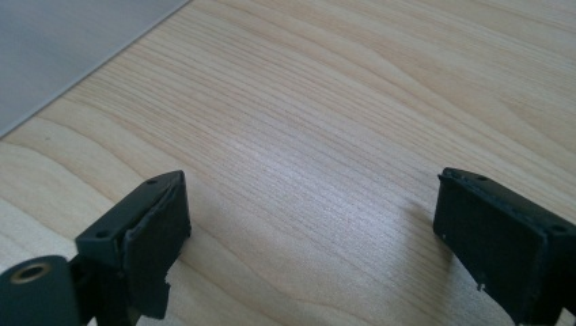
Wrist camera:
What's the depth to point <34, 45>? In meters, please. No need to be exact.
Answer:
0.14 m.
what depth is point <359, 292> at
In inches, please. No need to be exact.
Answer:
4 in.
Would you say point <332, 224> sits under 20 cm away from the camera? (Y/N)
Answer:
Y.
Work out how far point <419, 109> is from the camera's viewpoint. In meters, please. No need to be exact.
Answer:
0.12 m.
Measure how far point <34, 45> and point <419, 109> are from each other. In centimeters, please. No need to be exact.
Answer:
18 cm.
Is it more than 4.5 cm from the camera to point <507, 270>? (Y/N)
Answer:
Y.
